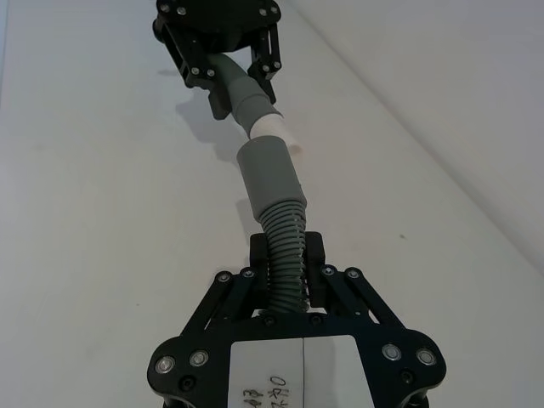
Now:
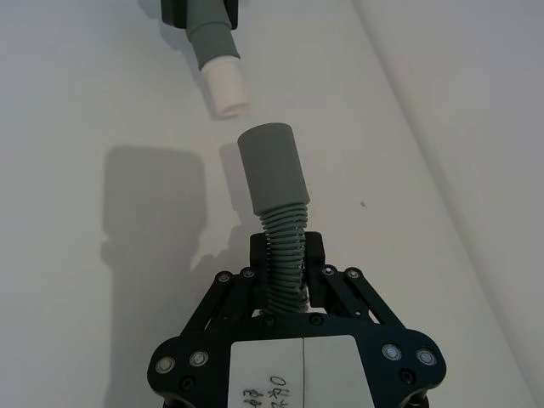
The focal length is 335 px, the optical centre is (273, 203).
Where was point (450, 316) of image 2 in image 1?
[522, 330]
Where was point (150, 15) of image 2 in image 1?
[209, 140]
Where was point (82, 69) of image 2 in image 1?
[173, 182]
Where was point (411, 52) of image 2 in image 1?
[420, 111]
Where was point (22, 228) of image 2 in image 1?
[153, 277]
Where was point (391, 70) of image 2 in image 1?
[408, 130]
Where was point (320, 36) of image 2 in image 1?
[337, 121]
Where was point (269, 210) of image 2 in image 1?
moved
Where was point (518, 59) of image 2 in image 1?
[511, 92]
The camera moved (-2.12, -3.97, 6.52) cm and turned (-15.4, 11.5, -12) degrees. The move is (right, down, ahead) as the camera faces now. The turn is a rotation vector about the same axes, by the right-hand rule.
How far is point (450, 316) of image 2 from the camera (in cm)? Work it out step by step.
Match in image 1: (522, 330)
Lens distortion: small
With the camera's turn undone = (522, 330) rotated by (15.4, -11.5, 12) degrees = (400, 261)
Shift in y = 261 - 316 = -55 px
Pixels from centre = 261 - 203 = 58 px
Depth = (focal length × move down - pixels from centre × move ahead) / shift = (335 × (-3.97) - 58 × 6.52) / (-55) = (-1329.95 - 378.16) / (-55) = -1708.11 / (-55) = 31.1 cm
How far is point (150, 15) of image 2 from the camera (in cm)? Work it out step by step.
Match in image 1: (209, 140)
Lens distortion: small
With the camera's turn undone = (209, 140) rotated by (15.4, -11.5, 12) degrees = (153, 10)
Shift in y = 10 - 15 = -5 px, too small to triangulate
Estimated depth ≈ 22.0 cm
